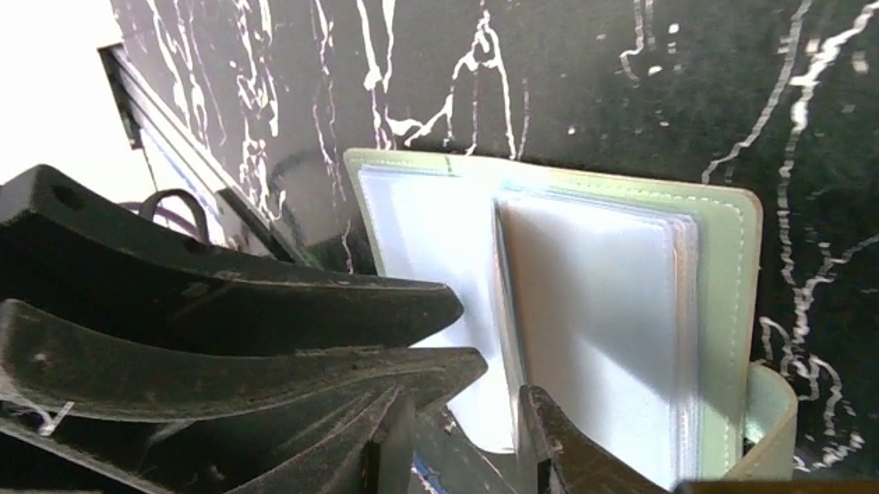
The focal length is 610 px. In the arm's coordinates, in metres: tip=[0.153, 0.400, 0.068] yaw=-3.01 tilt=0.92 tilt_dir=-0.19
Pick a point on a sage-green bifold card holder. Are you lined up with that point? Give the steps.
Sage-green bifold card holder: at (597, 265)
Where the gripper would land if it went straight down: (590, 329)
Offset right in the image ≈ 0.001 m
Offset up in the image ≈ 0.021 m
Image right, in the arm's axes = (cos(yaw), sin(yaw)) = (cos(-3.01), sin(-3.01)) = (-0.991, -0.131)
Image up, in the arm's axes = (-sin(yaw), cos(yaw)) = (0.131, -0.991)
Move = offset right · image right + offset up · image up = 0.001 · (-0.991, -0.131) + 0.021 · (0.131, -0.991) = (0.002, -0.021) m
New position = tip + move = (0.153, 0.400) + (0.002, -0.021) = (0.155, 0.379) m
Length of the move = √(0.002² + (-0.021)²) = 0.021 m
Lined up (within 0.02 m)? 0.021 ≥ 0.02, so no
